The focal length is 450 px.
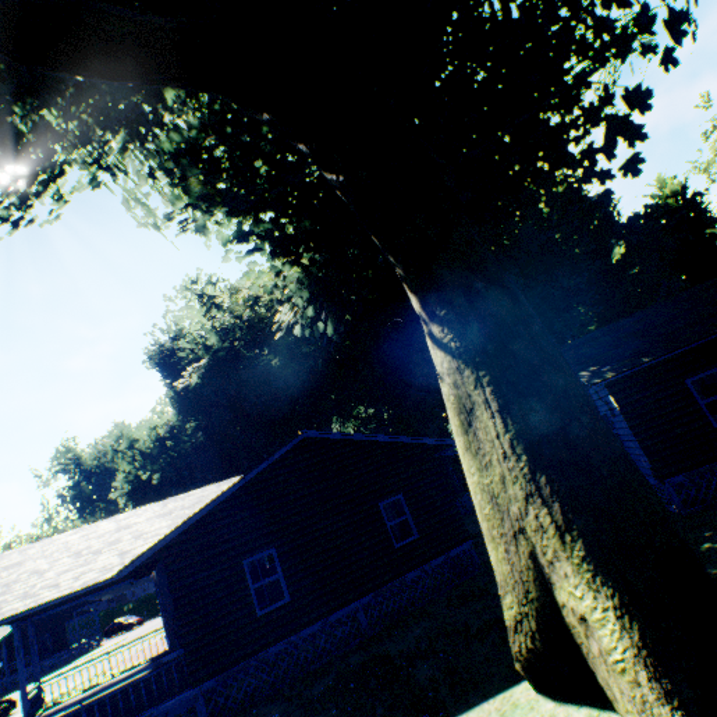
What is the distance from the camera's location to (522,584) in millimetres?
7438

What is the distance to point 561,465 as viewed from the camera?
6906 millimetres

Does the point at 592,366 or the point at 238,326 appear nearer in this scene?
the point at 592,366

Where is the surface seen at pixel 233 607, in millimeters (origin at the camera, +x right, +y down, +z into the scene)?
(-3639, 7208, 12909)

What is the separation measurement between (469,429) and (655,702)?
4410 millimetres

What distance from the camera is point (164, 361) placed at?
3352 centimetres

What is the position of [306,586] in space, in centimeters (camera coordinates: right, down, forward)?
(-162, 711, 1393)

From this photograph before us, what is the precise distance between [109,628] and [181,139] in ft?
196

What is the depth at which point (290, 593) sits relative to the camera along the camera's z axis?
13.7 metres

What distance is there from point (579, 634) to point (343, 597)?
929cm

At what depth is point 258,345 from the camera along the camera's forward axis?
107 ft

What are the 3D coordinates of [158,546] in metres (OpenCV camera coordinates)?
(-5.59, 5.23, 12.35)

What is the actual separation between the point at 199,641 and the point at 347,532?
17.2ft

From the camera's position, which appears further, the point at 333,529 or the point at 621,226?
the point at 621,226

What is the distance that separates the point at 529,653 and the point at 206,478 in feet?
87.0

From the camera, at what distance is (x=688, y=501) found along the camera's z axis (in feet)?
44.8

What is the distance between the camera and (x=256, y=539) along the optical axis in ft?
45.7

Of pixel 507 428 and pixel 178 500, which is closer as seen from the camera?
pixel 507 428

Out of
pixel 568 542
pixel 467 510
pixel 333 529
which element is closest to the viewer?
pixel 568 542

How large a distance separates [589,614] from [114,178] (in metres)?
17.0

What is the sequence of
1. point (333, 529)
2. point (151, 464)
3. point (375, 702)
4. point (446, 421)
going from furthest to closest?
point (446, 421) > point (151, 464) > point (333, 529) > point (375, 702)

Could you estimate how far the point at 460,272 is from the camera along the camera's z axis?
8.48 m

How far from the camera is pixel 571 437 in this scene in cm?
725
